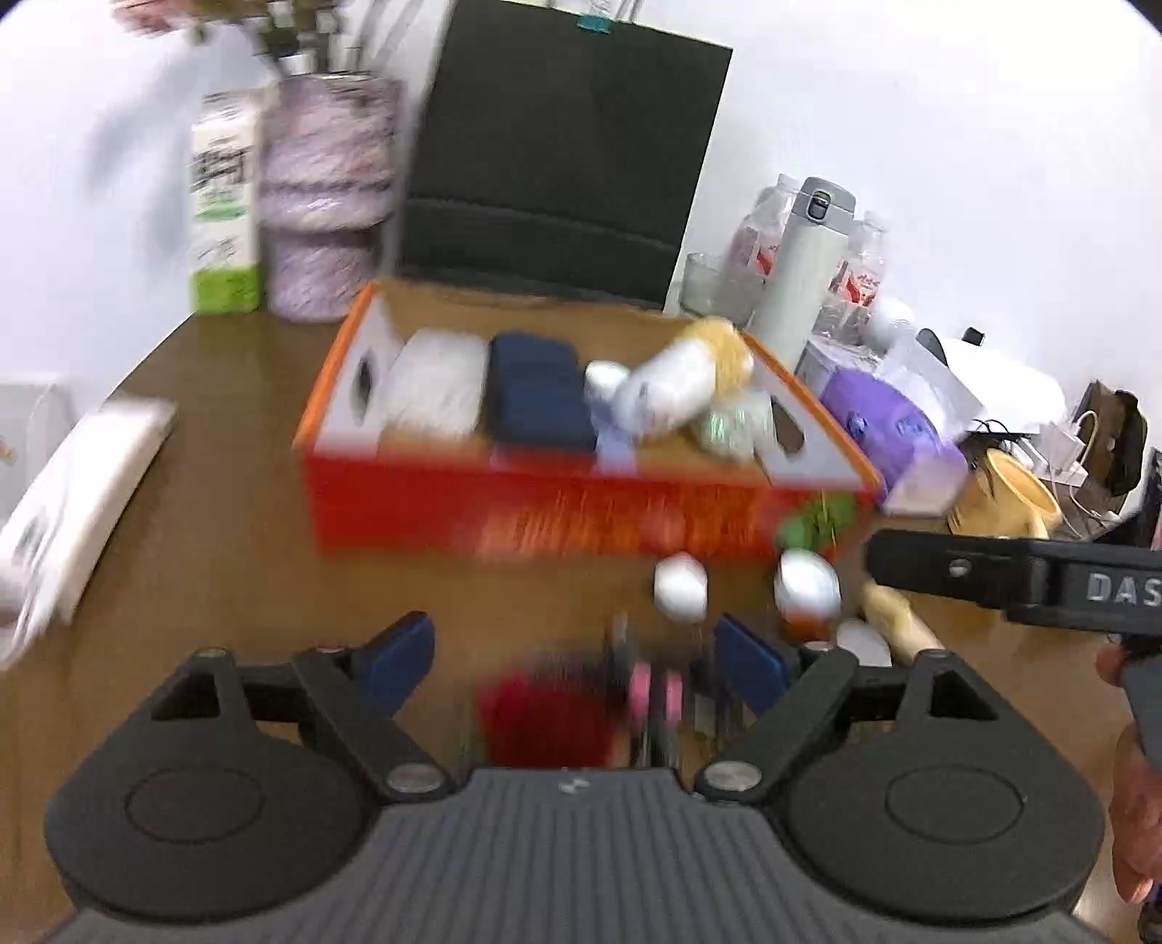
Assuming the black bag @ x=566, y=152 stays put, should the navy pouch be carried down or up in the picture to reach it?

up

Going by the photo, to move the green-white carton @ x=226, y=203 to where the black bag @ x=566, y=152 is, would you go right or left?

right

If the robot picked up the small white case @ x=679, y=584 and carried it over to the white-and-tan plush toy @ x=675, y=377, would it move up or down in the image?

up

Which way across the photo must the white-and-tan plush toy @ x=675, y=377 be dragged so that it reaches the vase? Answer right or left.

left

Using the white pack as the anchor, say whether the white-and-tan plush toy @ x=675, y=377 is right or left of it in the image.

right

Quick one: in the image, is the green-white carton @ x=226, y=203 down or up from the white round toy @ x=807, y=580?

up

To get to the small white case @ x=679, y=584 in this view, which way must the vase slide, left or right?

right

